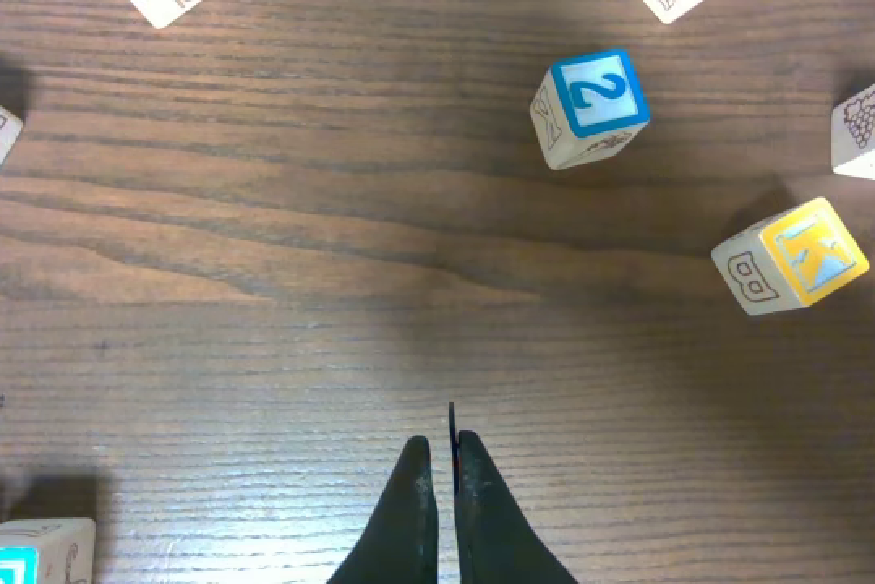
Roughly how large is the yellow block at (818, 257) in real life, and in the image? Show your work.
Physical size ~ 3.0 cm
Endpoints: (791, 211), (837, 288)
Apparent size = sqrt((837 - 791)**2 + (288 - 211)**2) = 90 px
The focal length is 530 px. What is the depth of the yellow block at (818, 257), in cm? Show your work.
Distance = focal length * physical size / apparent size = 530 * 3.0 / 90 = 17.7 cm
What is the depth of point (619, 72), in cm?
18.6
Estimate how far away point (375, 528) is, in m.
0.064
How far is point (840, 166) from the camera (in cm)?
21.4
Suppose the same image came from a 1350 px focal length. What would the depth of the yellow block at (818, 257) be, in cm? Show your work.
Distance = focal length * physical size / apparent size = 1350 * 3.0 / 90 = 45.0 cm
